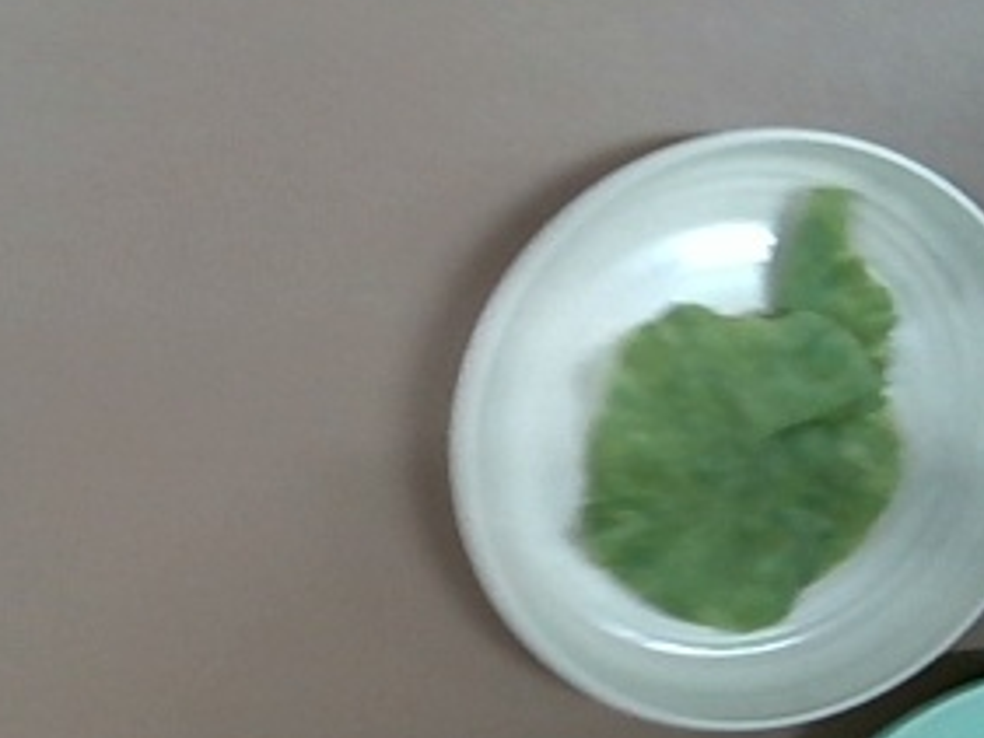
**Question:** Splitting the image down the middle, would the left piece hold more or less of the lettuce than the right piece?
**Answer:** less

**Question:** From the middle of the image, which direction, right or left, should a sideways sweep go so that it reaches the border having never met the lettuce?
**Answer:** left

